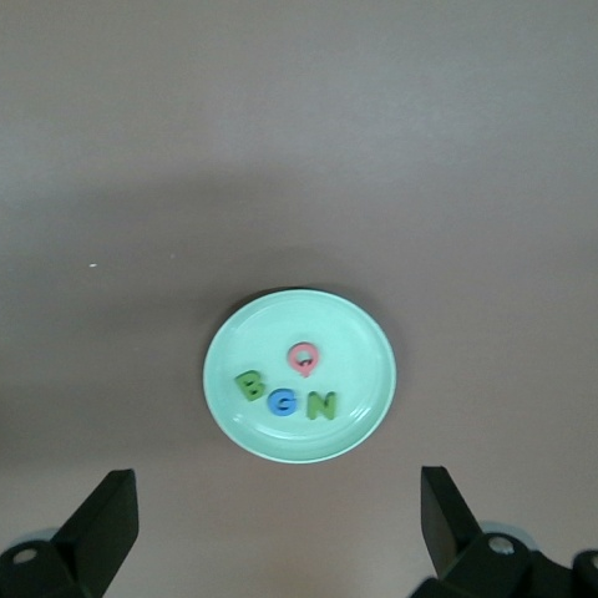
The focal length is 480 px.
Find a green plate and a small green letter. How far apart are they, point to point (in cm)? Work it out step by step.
Green plate: pixel (300, 370), depth ≈ 51.8 cm
Small green letter: pixel (317, 404), depth ≈ 53.0 cm
Difference in the image plane ≈ 4.3 cm
Depth difference = 53.0 - 51.8 = 1.2 cm
Straight-line distance = sqrt(difference in the image plane^2 + depth difference^2) = sqrt(4.3^2 + 1.2^2) = 4.5 cm
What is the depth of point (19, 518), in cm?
56.7
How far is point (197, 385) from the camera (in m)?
0.526
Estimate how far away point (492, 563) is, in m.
0.098
